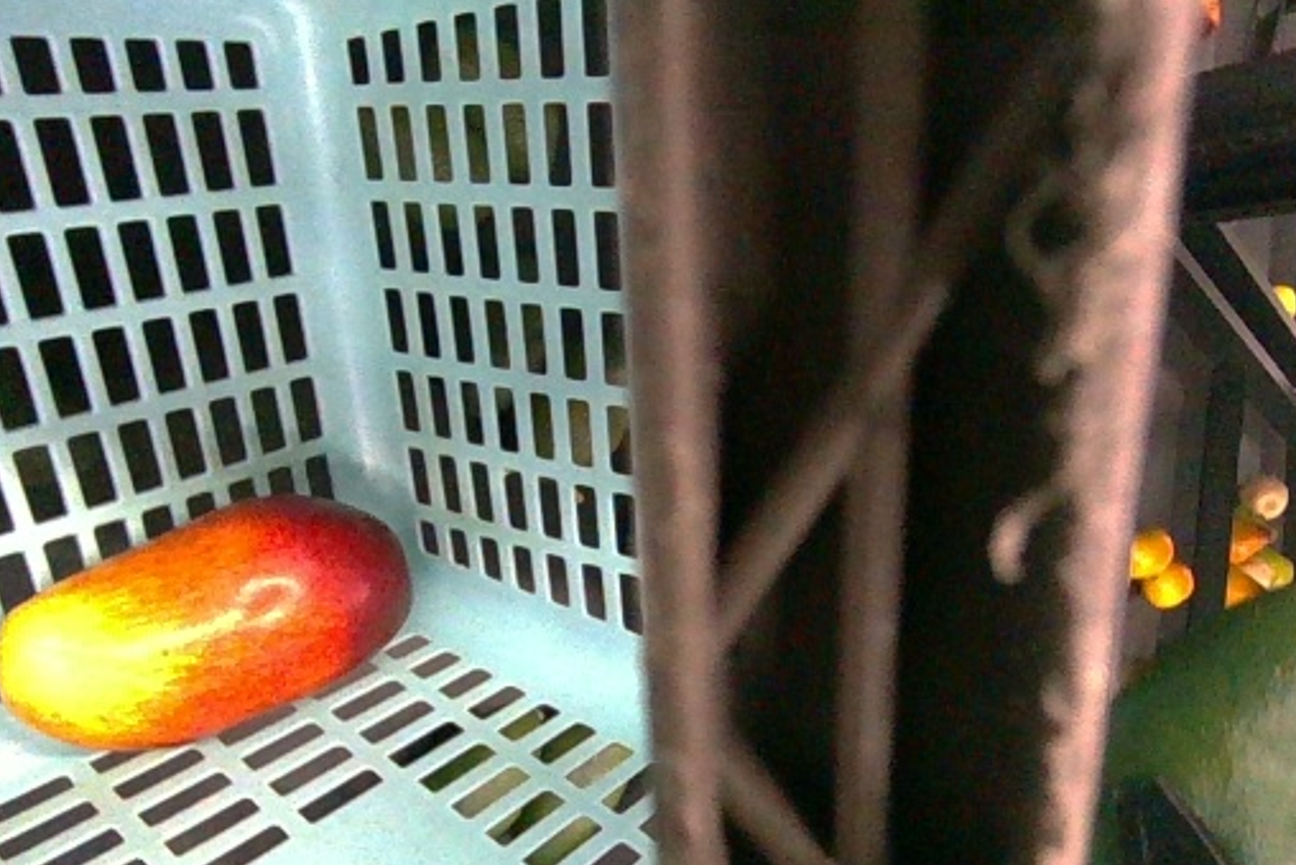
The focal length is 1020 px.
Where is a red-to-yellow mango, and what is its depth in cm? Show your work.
Pixel: (197, 621)
Edge pixels: (163, 535), (242, 720)
Size in the image = sqrt((242 - 163)^2 + (720 - 535)^2) = 201 px
True size: about 5.7 cm
Distance from the camera = focal length * true size / size in the image = 1020 * 5.7 / 201 = 28.9 cm
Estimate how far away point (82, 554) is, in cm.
28.5
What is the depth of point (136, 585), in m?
0.272
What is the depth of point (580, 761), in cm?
29.5
